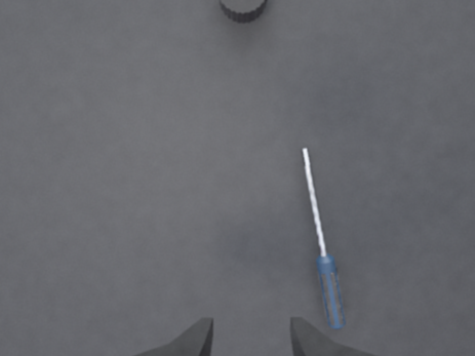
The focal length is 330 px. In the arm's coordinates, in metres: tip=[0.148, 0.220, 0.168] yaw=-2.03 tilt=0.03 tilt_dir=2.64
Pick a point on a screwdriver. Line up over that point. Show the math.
Screwdriver: at (325, 261)
Where the gripper would land: (251, 252)
Offset right in the image ≈ 0.044 m
Offset up in the image ≈ -0.002 m
Image right, in the arm's axes = (cos(yaw), sin(yaw)) = (cos(-2.03), sin(-2.03)) = (-0.443, -0.896)
Image up, in the arm's axes = (-sin(yaw), cos(yaw)) = (0.896, -0.443)
Move = offset right × image right + offset up × image up = 0.044 × (-0.443, -0.896) + (-0.002) × (0.896, -0.443) = (-0.021, -0.039) m
Goal = tip + move = (0.148, 0.220) + (-0.021, -0.039) = (0.127, 0.181) m
Distance to move = √((-0.021)² + (-0.039)²) = 0.044 m
Lined up already (within 0.02 m)? 0.044 ≥ 0.02, so no
